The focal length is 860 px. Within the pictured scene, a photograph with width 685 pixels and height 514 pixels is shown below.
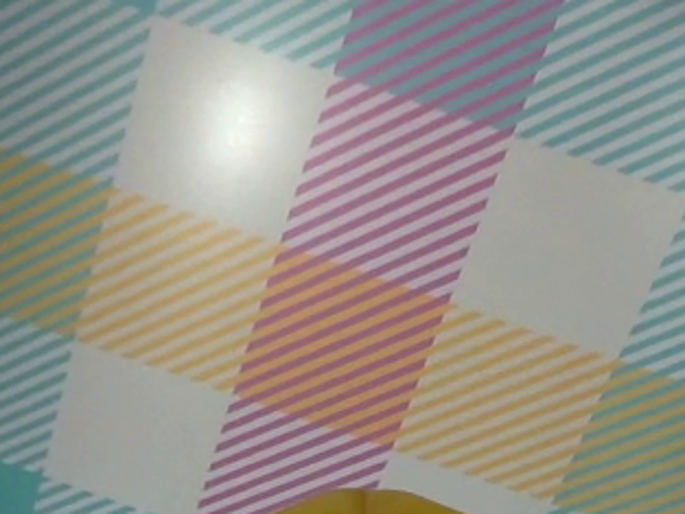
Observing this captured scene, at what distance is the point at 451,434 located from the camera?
1.461 ft

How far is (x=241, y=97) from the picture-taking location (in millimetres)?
403

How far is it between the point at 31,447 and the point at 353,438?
7.01 inches

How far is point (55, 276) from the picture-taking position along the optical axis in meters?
0.443

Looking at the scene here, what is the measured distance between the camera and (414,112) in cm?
39.6

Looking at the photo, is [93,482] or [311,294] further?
[93,482]

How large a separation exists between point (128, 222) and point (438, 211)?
0.505 ft

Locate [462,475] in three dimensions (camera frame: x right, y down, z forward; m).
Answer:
(0.063, 0.113, 0.452)

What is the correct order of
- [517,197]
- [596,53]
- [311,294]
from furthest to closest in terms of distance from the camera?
1. [311,294]
2. [517,197]
3. [596,53]

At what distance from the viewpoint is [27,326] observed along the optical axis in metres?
0.455

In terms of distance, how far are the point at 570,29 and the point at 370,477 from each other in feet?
0.813

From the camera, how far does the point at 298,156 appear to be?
1.341 ft

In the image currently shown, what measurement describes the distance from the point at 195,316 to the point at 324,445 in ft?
0.314

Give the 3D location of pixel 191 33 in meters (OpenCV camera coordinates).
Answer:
(-0.070, -0.104, 0.396)

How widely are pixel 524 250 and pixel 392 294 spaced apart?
0.221 feet

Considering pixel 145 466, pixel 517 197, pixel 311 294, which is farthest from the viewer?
pixel 145 466

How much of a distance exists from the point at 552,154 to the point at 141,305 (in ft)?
0.714

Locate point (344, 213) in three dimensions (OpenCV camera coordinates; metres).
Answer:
(0.001, -0.021, 0.415)

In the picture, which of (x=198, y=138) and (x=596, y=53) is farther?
(x=198, y=138)

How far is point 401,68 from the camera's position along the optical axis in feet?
1.280

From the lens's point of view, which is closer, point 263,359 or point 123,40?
point 123,40

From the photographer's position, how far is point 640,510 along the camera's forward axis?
44.6cm

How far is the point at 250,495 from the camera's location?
0.471 meters
